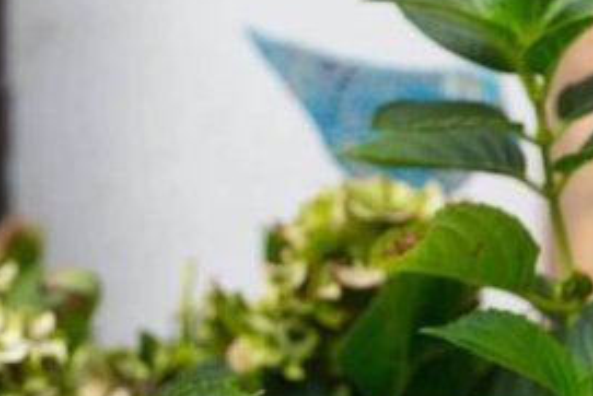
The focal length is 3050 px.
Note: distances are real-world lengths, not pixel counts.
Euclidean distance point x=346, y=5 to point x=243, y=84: 0.1 m
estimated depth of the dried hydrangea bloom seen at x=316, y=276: 1.5 m
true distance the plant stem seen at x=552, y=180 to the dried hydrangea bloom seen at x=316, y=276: 0.2 m
